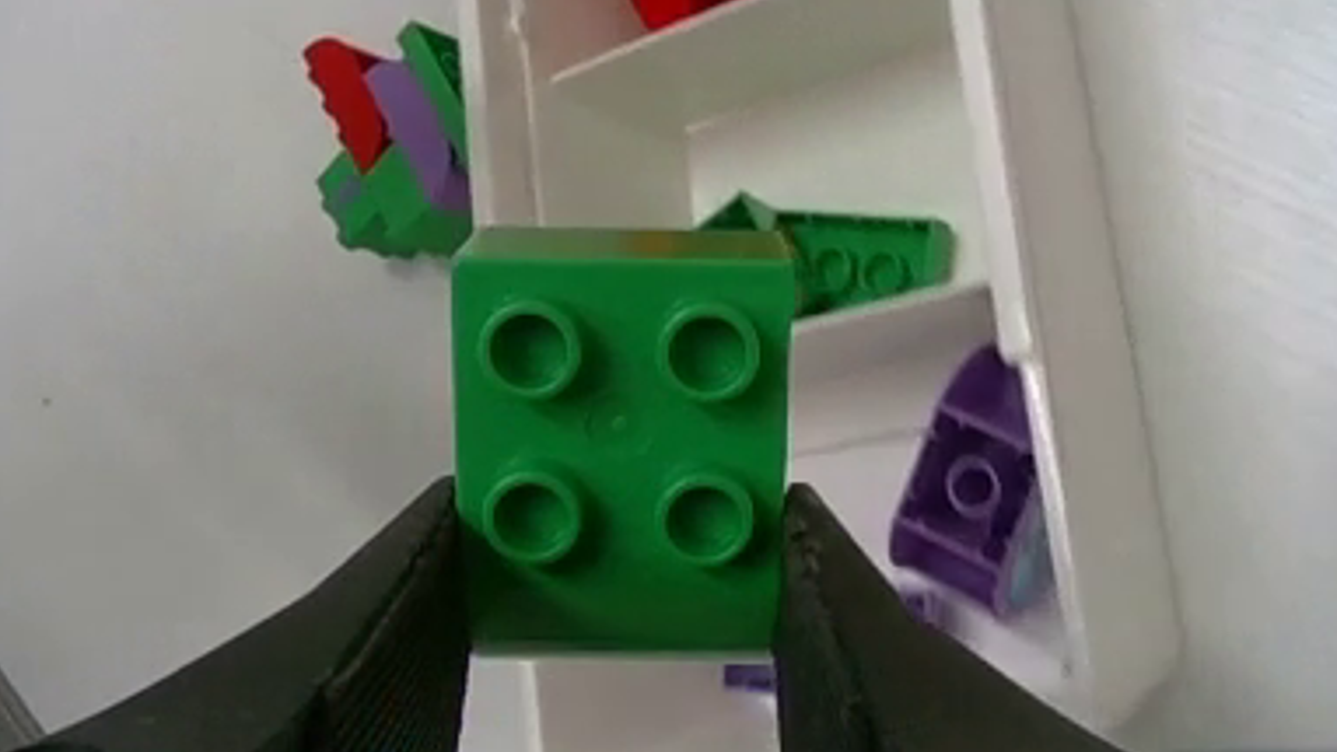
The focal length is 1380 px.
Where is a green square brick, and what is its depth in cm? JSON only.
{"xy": [617, 358], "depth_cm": 12.6}
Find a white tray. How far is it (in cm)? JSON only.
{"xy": [904, 78], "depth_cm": 39.1}
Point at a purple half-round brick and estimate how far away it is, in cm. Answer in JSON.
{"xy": [407, 113], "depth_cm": 47.3}
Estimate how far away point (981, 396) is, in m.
0.328
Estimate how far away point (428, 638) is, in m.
0.119
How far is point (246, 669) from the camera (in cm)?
9.4
